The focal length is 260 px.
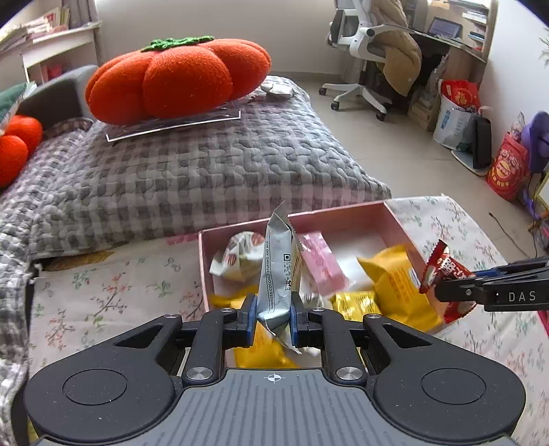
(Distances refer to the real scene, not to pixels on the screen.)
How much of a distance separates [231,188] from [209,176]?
3.3cm

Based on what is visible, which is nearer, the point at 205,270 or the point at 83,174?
the point at 205,270

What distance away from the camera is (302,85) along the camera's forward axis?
1840mm

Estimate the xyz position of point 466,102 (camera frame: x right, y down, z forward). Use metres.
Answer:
(1.167, -0.822, 1.072)

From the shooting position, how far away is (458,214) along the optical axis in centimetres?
41.7

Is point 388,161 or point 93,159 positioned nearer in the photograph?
point 93,159

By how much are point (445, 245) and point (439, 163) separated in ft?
4.507

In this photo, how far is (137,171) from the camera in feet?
1.031

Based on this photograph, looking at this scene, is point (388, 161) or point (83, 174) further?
point (388, 161)

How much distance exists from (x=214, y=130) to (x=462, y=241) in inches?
18.49

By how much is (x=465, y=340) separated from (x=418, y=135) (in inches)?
63.49

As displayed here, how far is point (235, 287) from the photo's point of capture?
263mm

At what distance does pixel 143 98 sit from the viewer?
0.306m

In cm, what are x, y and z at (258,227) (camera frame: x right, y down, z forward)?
(-2.0, -1.1, 30.7)

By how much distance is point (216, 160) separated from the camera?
13.34 inches

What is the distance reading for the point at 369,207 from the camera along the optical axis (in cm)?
33.5

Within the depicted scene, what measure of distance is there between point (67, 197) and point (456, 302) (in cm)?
48.7

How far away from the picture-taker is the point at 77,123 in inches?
18.31

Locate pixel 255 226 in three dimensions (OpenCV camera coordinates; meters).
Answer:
(-0.024, -0.013, 0.304)

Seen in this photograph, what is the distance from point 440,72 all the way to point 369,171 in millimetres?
1028

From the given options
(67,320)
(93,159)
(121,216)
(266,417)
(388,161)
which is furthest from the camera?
(388,161)

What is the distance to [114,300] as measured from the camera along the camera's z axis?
0.266 meters

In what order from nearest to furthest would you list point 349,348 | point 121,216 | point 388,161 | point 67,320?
point 349,348
point 67,320
point 121,216
point 388,161
